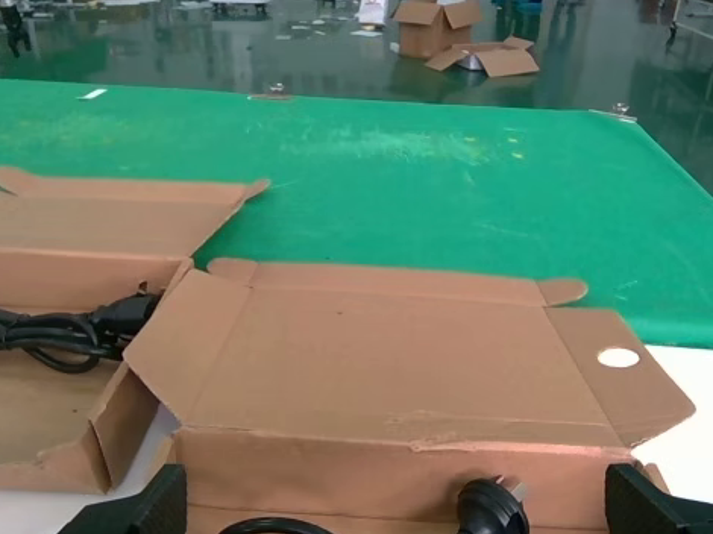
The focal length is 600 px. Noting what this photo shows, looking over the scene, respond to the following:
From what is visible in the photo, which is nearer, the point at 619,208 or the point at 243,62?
the point at 619,208

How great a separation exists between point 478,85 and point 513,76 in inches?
12.81

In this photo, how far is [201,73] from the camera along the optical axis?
3.726 meters

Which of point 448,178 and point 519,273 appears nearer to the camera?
point 519,273

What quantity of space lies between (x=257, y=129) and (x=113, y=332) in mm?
488

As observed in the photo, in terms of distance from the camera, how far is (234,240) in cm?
55.9

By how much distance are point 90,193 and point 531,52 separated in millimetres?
4222

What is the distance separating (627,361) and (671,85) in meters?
3.796

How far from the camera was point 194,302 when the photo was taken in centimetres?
40.6

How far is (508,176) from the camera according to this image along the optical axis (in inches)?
27.41

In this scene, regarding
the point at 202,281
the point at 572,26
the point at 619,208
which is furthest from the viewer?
the point at 572,26

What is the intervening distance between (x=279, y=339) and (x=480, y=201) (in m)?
0.327

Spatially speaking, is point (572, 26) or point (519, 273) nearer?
point (519, 273)

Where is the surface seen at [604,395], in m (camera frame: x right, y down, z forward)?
(0.144, 0.075, 0.347)

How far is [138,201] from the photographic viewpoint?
0.622 metres

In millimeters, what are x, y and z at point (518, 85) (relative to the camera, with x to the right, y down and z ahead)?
(975, -1095, 3532)

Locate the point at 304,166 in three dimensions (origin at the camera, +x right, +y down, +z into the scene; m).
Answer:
(-0.063, -0.123, 0.718)

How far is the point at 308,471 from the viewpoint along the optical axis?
0.316 meters

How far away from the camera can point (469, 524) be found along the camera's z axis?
28.6cm

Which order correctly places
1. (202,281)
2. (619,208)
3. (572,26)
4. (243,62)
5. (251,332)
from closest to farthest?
(251,332) → (202,281) → (619,208) → (243,62) → (572,26)

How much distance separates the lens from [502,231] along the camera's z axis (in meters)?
0.582

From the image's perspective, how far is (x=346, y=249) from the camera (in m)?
0.549

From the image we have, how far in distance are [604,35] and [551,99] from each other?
2.008 metres
